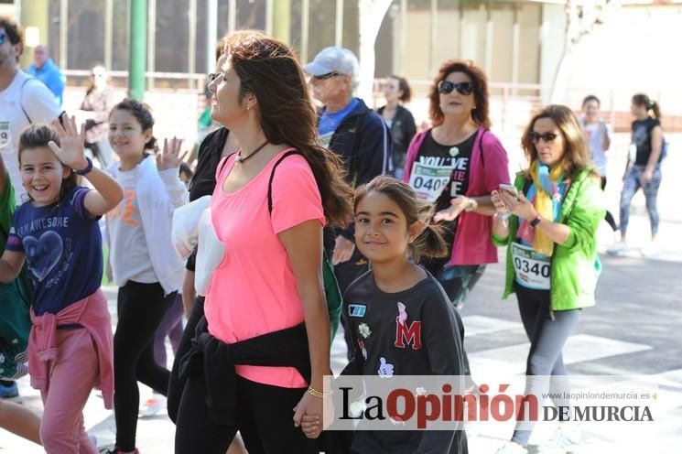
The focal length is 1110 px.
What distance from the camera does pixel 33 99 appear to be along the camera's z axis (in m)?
6.27

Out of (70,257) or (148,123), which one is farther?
(148,123)

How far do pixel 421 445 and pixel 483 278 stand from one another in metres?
8.52

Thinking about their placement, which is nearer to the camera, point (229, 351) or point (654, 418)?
point (229, 351)

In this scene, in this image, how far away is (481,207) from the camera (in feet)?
20.5

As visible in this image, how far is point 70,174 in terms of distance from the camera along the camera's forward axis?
4910mm

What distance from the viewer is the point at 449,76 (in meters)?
6.71

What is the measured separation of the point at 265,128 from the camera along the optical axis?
3656 millimetres

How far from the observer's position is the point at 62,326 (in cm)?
482

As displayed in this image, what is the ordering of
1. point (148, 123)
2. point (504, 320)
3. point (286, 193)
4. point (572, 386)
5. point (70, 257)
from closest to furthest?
point (286, 193), point (70, 257), point (148, 123), point (572, 386), point (504, 320)

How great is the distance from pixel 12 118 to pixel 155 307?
5.12ft

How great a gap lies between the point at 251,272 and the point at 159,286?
2124mm

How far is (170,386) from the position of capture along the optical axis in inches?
157

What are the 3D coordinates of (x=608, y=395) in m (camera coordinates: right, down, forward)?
(1.66, 1.05, 6.90)

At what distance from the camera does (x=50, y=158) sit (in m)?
4.84

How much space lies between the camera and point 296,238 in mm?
3475

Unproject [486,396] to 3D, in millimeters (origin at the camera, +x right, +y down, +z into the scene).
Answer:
(893, 1042, 6812)

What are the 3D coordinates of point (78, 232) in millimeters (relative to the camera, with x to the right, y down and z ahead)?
(-1135, 22, 4797)

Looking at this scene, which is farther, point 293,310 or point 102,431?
point 102,431

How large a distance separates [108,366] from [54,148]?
0.98 metres

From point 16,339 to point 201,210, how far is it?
1.31 metres

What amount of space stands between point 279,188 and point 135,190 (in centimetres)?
235

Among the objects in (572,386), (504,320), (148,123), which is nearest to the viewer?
(148,123)
